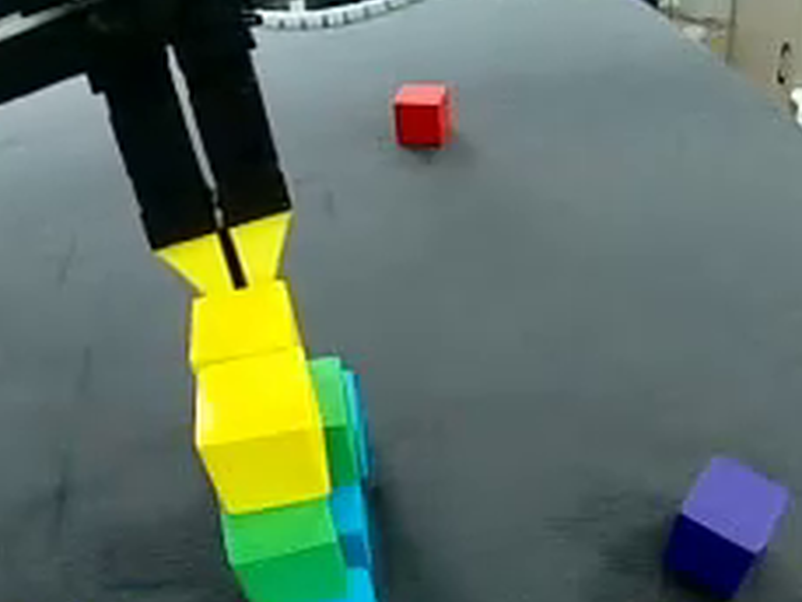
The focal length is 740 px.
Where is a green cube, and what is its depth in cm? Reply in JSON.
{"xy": [292, 565], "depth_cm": 19.7}
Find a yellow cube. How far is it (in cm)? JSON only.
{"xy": [260, 435], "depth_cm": 18.6}
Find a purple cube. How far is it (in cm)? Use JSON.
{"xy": [733, 505], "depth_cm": 21.5}
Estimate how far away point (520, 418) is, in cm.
29.4
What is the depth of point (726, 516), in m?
0.212
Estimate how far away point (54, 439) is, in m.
0.319
